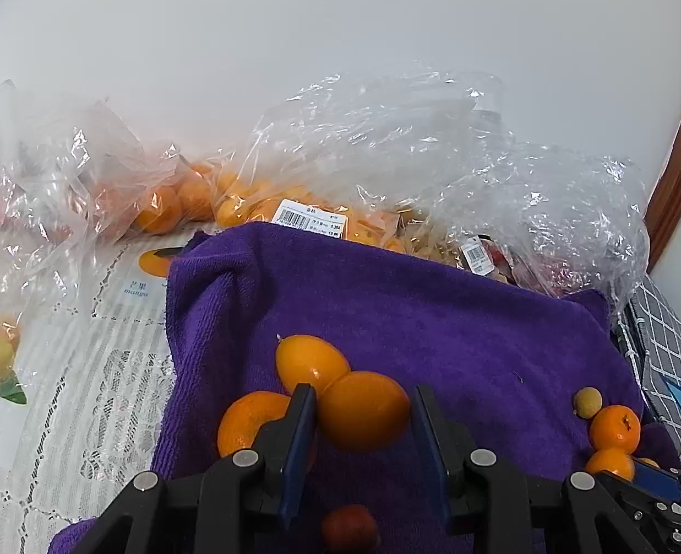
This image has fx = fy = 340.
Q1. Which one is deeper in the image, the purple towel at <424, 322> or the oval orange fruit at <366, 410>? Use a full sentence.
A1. Of the oval orange fruit at <366, 410> and the purple towel at <424, 322>, the more distant from the viewpoint is the purple towel.

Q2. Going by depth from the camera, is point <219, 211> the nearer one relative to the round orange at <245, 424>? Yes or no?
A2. no

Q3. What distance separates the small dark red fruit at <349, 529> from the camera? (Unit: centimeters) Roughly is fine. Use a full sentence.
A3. The camera is separated from the small dark red fruit at <349, 529> by 10cm.

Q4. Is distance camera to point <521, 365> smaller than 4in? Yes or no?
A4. no

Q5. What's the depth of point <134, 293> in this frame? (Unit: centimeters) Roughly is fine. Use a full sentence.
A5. From where the picture was taken, point <134, 293> is about 19cm away.

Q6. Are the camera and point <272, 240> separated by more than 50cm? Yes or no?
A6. no

